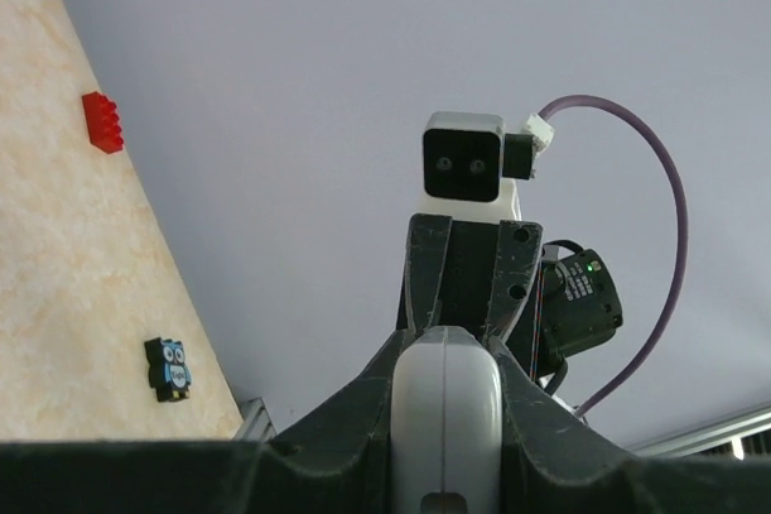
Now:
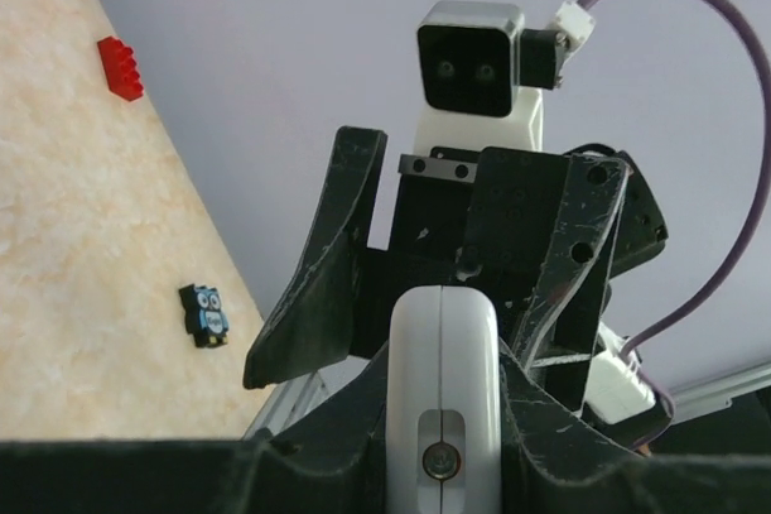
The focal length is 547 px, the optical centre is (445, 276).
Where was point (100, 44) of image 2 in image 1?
[84, 99]
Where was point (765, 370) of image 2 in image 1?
[700, 435]
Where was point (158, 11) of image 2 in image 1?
[142, 68]
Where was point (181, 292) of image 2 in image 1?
[146, 345]
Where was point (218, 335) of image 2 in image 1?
[181, 389]
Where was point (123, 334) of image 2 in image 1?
[89, 388]
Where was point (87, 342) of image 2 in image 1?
[55, 398]
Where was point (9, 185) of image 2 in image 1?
out of view
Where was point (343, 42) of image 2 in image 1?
[322, 111]
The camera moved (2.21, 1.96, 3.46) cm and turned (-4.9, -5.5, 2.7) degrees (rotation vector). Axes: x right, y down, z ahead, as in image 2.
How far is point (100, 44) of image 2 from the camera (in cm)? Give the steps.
In image 1: (84, 99)
Lens distortion: small
With the camera's turn undone = (84, 99) rotated by (4.9, 5.5, -2.7) degrees = (137, 73)
Parallax in x = 137 − 100 = 37 px
Pixels from centre = 137 − 445 = -308 px
Depth = (focal length × move right − pixels from centre × move ahead) / parallax = (547 × 2.21 − (-308) × 3.46) / 37 = (1208.87 − (-1065.68)) / 37 = 2274.55 / 37 = 61.5 cm
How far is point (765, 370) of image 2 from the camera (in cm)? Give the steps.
In image 1: (700, 435)
Lens distortion: small
With the camera's turn undone = (700, 435) rotated by (4.9, 5.5, -2.7) degrees = (767, 378)
Parallax in y = 378 − 370 = 8 px, too small to triangulate
Estimated depth ≈ 85.1 cm
